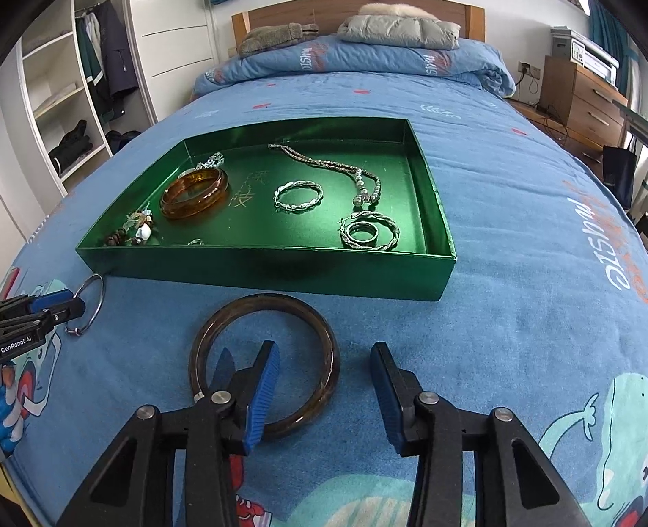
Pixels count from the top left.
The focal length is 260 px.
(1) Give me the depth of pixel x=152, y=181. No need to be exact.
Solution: 0.26 meters
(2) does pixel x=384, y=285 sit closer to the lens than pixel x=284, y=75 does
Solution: yes
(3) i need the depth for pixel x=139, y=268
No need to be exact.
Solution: 0.16 meters
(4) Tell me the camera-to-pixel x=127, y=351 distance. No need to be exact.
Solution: 0.13 meters
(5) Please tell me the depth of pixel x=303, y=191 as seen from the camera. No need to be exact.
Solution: 0.22 meters
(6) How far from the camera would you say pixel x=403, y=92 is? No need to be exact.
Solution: 0.57 meters
